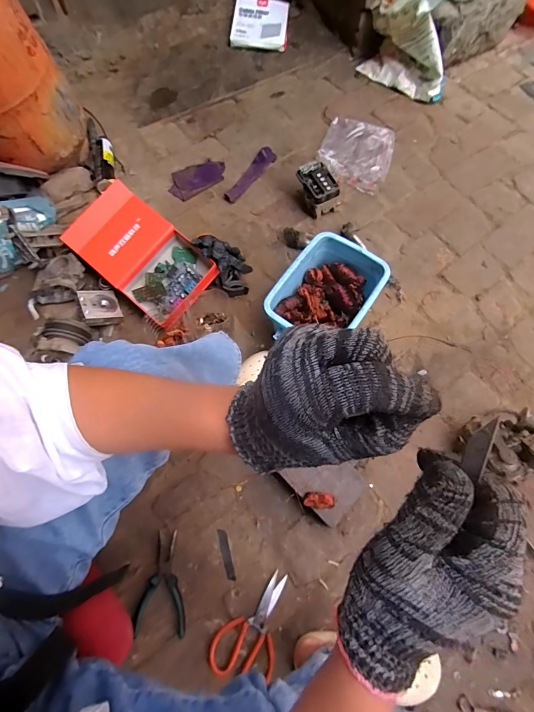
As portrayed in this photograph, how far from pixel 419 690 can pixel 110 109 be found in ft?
5.527

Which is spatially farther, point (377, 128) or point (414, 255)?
point (377, 128)

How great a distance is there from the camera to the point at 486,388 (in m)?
0.846

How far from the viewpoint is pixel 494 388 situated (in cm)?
85.1

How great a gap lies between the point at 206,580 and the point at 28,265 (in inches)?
33.63

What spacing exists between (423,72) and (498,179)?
411mm

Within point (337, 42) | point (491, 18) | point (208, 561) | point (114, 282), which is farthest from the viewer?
point (337, 42)

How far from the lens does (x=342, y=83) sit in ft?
3.898

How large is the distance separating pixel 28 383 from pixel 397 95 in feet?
4.574

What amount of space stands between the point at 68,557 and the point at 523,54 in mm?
1864

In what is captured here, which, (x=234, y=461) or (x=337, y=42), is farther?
(x=337, y=42)

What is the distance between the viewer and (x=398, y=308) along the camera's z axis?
3.096ft

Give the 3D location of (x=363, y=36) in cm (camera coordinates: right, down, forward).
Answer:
(31.6, -104.3, 118.7)

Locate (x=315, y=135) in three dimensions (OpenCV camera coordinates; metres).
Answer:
(0.152, -0.688, 1.137)

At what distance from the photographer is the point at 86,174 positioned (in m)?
1.099

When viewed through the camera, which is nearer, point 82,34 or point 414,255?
point 414,255

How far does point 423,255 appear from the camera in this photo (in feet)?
3.242

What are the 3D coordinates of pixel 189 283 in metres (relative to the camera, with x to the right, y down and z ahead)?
(-0.193, -0.178, 0.899)

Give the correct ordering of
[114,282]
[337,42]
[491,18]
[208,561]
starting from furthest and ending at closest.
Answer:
1. [337,42]
2. [491,18]
3. [114,282]
4. [208,561]

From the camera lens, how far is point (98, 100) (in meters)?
1.270

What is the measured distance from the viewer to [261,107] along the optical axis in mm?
1188

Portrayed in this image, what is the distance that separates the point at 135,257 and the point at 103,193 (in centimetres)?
20.3

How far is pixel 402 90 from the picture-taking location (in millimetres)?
1172
